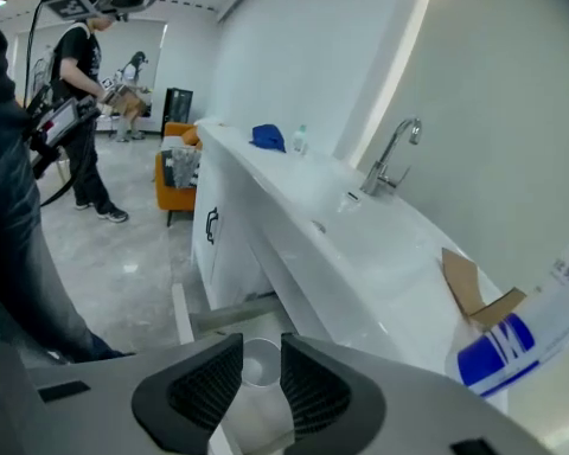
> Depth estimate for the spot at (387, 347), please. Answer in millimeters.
103 millimeters
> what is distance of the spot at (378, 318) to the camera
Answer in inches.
4.5 inches
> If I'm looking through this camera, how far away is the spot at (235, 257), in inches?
18.2 inches
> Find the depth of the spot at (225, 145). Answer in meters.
0.382 meters
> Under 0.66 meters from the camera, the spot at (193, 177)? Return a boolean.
False
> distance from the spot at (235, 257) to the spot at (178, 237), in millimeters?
1005 millimeters
